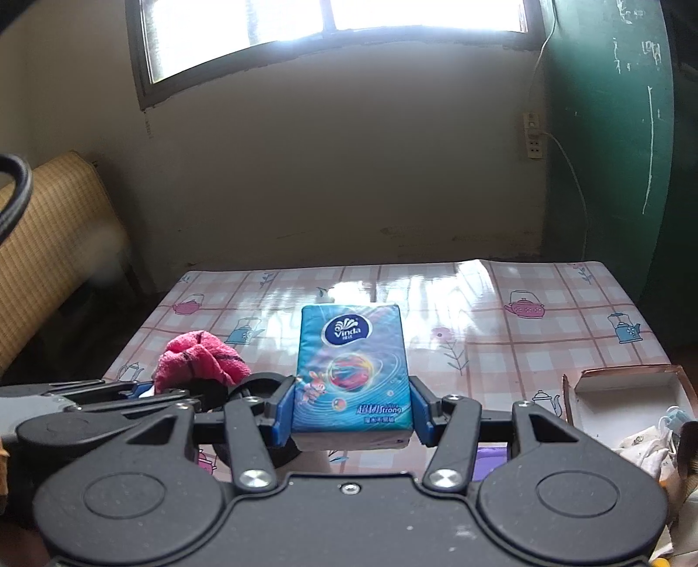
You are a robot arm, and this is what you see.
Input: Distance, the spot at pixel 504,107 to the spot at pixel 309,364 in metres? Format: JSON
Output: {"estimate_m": 1.032}
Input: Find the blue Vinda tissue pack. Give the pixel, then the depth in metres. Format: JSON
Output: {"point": [353, 371], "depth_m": 0.121}
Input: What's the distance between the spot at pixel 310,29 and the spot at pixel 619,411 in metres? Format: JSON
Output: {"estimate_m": 1.131}
